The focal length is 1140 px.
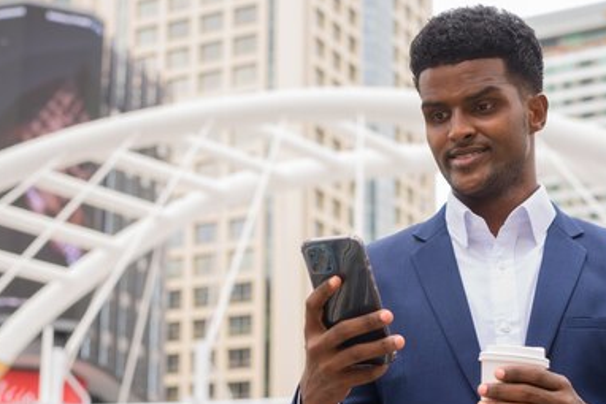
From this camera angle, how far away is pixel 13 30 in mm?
61544

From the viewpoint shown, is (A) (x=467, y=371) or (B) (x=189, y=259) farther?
(B) (x=189, y=259)

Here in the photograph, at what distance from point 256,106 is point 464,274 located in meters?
18.4

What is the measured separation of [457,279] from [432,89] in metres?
0.34

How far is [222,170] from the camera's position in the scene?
79503mm

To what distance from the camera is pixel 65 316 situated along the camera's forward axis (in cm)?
5711

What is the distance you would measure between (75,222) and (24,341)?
1443 inches

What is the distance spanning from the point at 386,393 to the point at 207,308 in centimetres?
7655

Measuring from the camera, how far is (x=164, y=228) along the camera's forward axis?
23.0m

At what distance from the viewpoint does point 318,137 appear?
7957 centimetres

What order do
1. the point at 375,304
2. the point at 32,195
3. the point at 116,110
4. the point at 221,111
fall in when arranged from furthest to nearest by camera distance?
1. the point at 116,110
2. the point at 32,195
3. the point at 221,111
4. the point at 375,304

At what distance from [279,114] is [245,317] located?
180 ft

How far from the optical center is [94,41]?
60.8m

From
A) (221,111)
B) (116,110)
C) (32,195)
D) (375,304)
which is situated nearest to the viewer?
(375,304)

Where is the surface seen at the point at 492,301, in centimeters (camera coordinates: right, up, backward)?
(33, -17, -196)

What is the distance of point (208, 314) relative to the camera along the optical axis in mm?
77271

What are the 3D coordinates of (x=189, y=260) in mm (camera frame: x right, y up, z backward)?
(-7895, -4086, -79056)

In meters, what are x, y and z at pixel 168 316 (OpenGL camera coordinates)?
(-9.32, -7.94, -78.84)

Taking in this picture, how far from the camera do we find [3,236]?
178ft

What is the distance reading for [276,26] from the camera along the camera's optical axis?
79.5 meters

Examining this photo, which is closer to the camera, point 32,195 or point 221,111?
point 221,111

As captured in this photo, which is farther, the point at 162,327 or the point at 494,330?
the point at 162,327

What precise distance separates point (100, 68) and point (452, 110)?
60.8 meters
